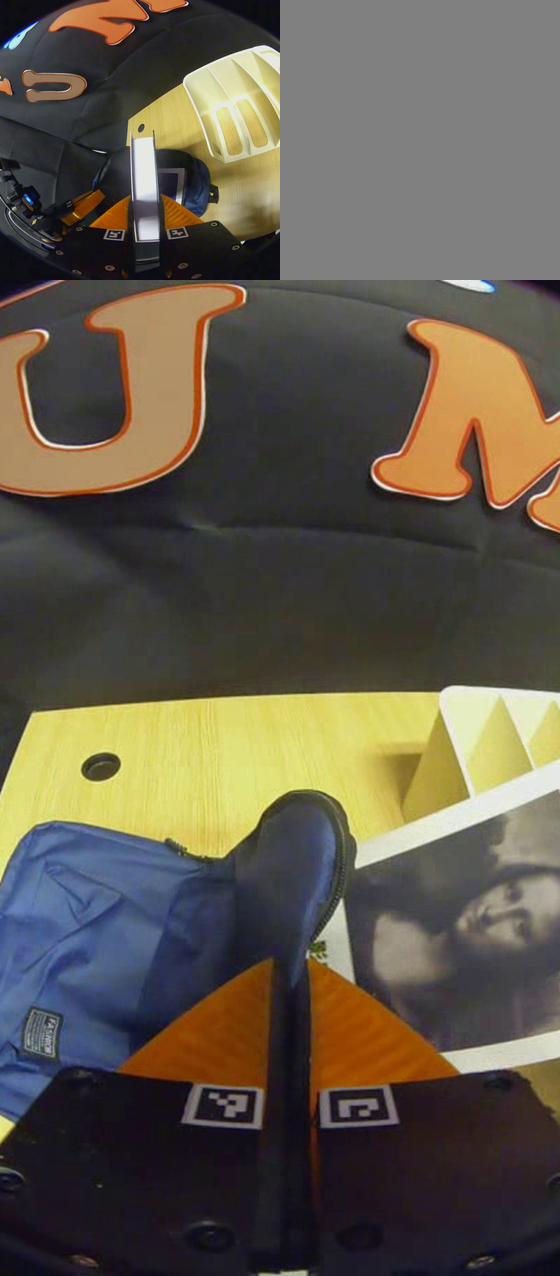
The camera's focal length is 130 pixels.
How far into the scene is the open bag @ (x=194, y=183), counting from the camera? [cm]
Maybe 32 cm.

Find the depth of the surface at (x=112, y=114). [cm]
It's about 73 cm away.

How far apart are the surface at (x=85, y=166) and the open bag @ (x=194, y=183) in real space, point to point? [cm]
About 75 cm, straight-line.

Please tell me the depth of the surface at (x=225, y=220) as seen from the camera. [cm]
The surface at (x=225, y=220) sits about 22 cm away.

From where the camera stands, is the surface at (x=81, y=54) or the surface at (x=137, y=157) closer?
The surface at (x=137, y=157) is closest.

